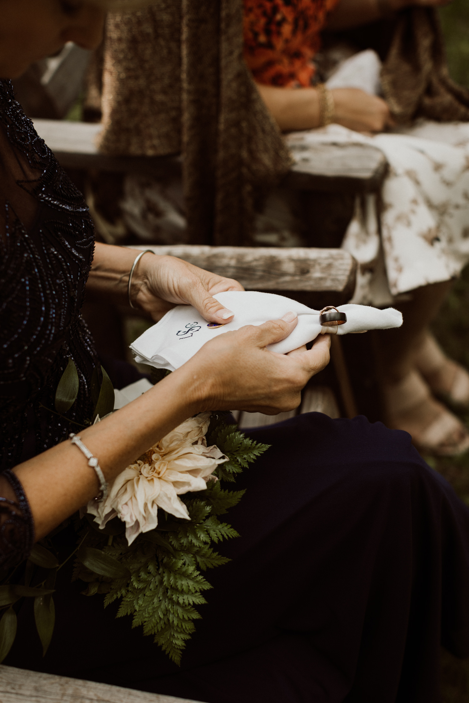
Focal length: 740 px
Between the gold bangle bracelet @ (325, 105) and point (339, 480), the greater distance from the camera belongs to the gold bangle bracelet @ (325, 105).
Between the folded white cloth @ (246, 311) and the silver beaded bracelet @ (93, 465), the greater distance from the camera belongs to the folded white cloth.
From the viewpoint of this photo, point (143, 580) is 651mm away.
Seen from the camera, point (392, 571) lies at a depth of 701mm.
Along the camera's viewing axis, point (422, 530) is 718mm out.
